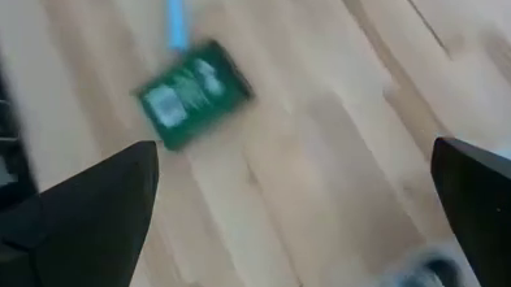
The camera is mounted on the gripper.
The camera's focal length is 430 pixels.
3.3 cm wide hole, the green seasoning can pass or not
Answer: no
